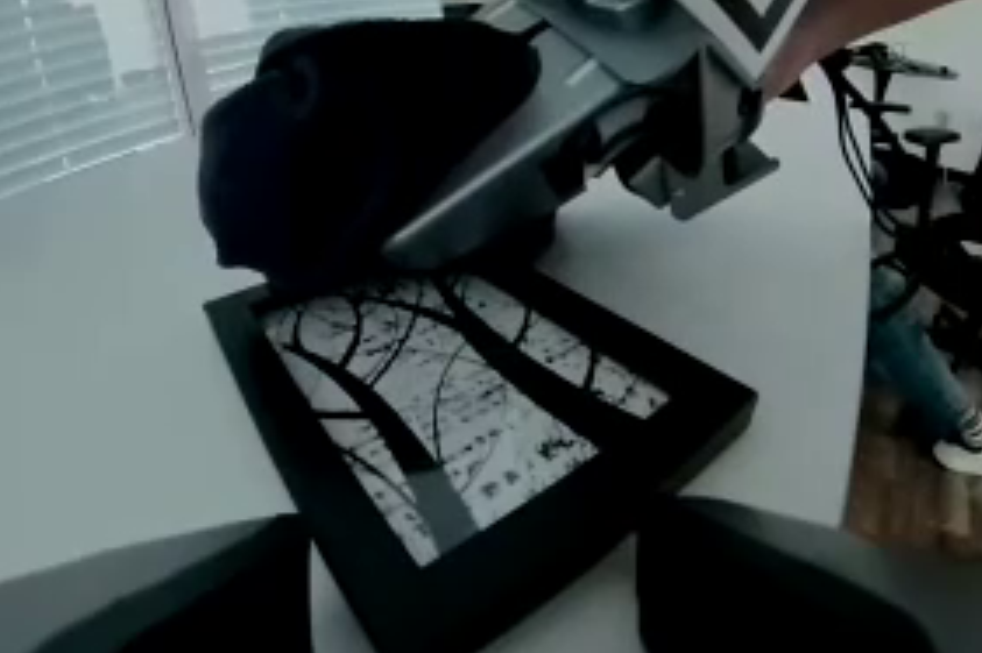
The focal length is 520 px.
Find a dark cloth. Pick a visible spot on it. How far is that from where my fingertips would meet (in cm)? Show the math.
Where the fingertips would meet: pixel (490, 496), depth ≈ 11.0 cm
Dark cloth: pixel (354, 116), depth ≈ 15.6 cm
Ahead = object depth - fingertip depth = 15.6 - 11.0 = 4.6 cm
Right of the fingertips ≈ -3.8 cm
Down from the fingertips ≈ -9.6 cm
Total distance = √(ahead² + right² + down²) = √(4.6² + (-3.8)² + (-9.6)²) = 11.3 cm
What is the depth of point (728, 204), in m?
0.298
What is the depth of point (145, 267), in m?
0.265
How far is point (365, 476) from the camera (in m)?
0.124
